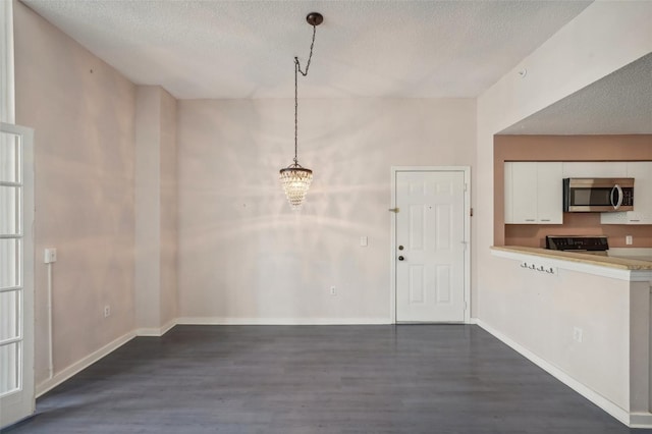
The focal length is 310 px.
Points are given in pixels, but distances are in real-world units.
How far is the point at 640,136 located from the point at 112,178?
623 cm

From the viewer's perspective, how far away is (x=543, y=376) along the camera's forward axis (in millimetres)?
2773

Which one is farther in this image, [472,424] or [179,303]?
[179,303]

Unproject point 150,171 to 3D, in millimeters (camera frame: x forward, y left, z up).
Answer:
(3783, 2165, 559)

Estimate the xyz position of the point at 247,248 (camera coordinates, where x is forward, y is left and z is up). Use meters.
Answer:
(4.15, 1.07, -0.42)

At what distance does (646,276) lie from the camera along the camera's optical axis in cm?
210

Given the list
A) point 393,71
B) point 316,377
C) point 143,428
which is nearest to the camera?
point 143,428

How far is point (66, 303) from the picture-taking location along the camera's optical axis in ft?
9.04

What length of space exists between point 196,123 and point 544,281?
4.46m

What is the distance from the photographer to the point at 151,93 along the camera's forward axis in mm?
3785

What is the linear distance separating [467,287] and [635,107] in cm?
253

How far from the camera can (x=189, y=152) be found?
13.6ft

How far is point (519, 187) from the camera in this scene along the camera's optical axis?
12.4 feet

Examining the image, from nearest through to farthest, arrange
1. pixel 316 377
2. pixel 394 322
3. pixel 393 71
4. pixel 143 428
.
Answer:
pixel 143 428 < pixel 316 377 < pixel 393 71 < pixel 394 322

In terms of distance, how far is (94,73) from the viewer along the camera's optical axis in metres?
3.10

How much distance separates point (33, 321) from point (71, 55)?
232 cm

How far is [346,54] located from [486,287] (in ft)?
10.6

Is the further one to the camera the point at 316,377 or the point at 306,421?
the point at 316,377

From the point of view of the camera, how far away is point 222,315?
4.13 metres

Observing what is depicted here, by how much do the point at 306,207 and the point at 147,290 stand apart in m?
2.21

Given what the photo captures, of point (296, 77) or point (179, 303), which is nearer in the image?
point (296, 77)

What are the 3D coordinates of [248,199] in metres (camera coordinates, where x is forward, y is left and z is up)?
(4.16, 1.06, 0.24)

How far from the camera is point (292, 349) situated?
3.32m
